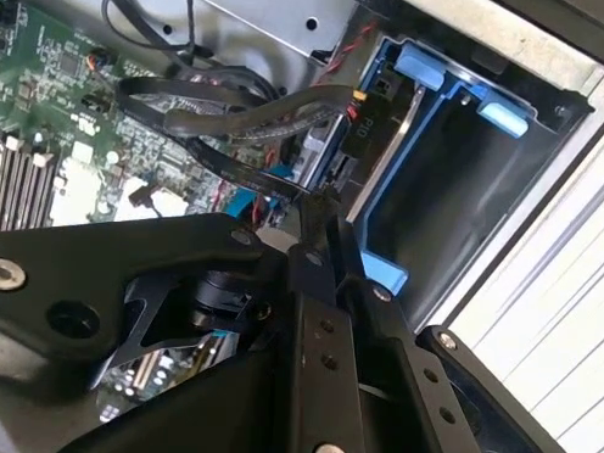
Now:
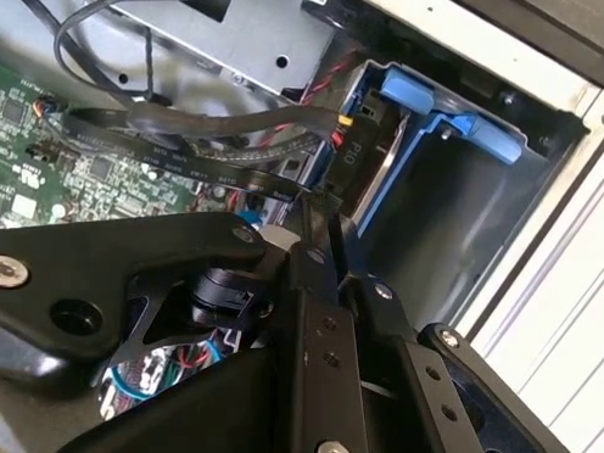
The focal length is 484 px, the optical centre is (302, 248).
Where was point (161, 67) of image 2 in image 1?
[202, 18]
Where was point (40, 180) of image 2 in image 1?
[96, 128]
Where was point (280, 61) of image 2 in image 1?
[310, 23]
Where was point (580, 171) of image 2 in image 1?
[582, 147]
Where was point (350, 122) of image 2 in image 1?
[364, 97]
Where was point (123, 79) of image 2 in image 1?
[167, 30]
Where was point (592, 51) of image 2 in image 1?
[601, 32]
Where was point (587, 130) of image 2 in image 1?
[592, 109]
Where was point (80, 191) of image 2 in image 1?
[131, 139]
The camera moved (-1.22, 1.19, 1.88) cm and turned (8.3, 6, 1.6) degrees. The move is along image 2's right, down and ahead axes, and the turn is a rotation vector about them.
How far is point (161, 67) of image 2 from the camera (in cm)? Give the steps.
Same point in image 1: (202, 18)
Lens distortion: small
Corrected for the turn = (202, 18) rotated by (-8.3, -6, -1.6) degrees = (150, 97)
Disparity in y = 97 - 67 = 30 px
Pixels from centre = 97 - 248 = -151 px
Depth = (focal length * move down - pixels from centre * move ahead) / disparity = (484 * 1.19 - (-151) * 1.88) / 30 = (575.96 - (-283.88)) / 30 = 859.84 / 30 = 28.7 cm
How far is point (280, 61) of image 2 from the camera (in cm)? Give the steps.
Same point in image 1: (310, 23)
Lens distortion: small
Corrected for the turn = (310, 23) rotated by (-8.3, -6, -1.6) degrees = (255, 103)
Disparity in y = 103 - 61 = 42 px
Pixels from centre = 103 - 248 = -145 px
Depth = (focal length * move down - pixels from centre * move ahead) / disparity = (484 * 1.19 - (-145) * 1.88) / 42 = (575.96 - (-272.6)) / 42 = 848.56 / 42 = 20.2 cm
